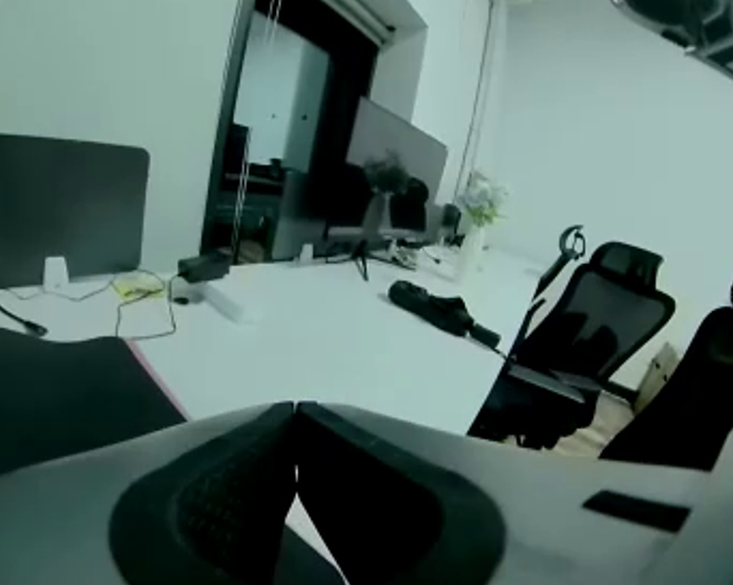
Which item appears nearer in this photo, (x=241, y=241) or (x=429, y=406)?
(x=429, y=406)

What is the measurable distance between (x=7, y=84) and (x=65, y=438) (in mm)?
693

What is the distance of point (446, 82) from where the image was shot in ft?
5.45

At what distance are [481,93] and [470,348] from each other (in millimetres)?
2371

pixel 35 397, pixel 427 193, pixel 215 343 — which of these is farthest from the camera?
pixel 427 193

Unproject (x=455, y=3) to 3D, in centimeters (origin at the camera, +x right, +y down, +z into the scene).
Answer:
(61.2, -163.8, 147.3)

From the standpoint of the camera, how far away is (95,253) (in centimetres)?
45.5

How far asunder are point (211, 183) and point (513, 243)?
95.71 inches

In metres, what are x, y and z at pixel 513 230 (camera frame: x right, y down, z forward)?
(1.216, -0.481, 2.613)

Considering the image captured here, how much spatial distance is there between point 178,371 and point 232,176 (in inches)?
33.50

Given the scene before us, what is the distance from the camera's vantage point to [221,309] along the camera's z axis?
55.2 cm

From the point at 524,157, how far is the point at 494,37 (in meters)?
1.00

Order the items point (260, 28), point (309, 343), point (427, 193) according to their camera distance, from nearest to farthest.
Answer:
point (309, 343)
point (260, 28)
point (427, 193)

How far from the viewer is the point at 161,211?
0.74 m

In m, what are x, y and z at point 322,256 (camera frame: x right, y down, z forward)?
(-0.140, -0.118, 1.042)

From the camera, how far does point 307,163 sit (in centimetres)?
135.4

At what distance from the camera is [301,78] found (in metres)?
1.12

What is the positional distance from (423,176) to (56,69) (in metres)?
1.16

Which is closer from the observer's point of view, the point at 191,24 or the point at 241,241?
the point at 191,24

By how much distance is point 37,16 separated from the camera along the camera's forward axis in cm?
28.5

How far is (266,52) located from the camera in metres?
0.93

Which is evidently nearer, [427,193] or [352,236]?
[352,236]

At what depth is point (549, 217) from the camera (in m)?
2.46
